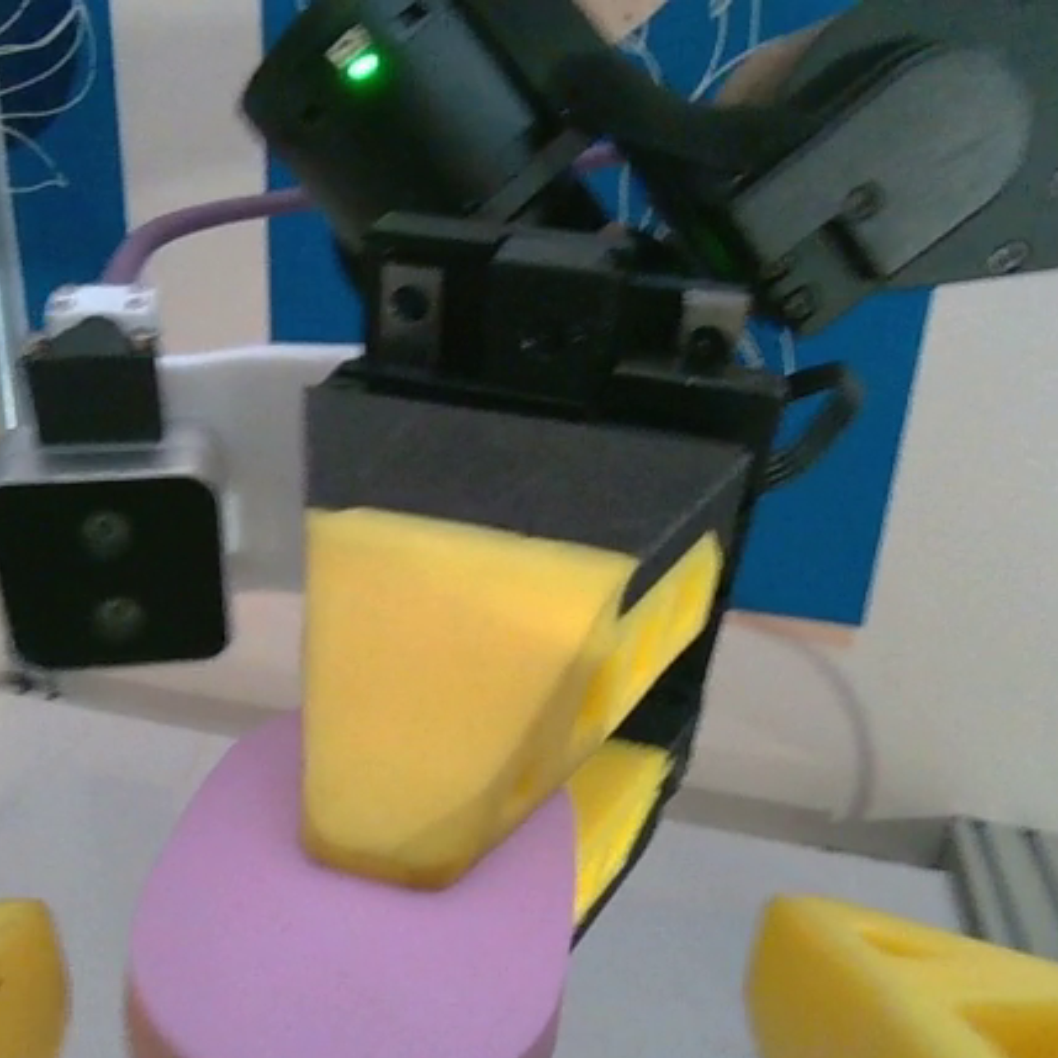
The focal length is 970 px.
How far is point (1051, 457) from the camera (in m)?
0.551
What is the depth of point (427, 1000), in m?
0.079
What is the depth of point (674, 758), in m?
0.158
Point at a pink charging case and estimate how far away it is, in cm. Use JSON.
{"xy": [339, 972], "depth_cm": 8.2}
